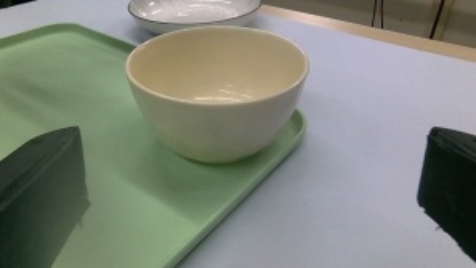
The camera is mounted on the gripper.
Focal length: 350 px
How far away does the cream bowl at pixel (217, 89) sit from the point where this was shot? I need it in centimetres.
29.8 cm

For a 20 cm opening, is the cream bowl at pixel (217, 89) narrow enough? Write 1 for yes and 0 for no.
1

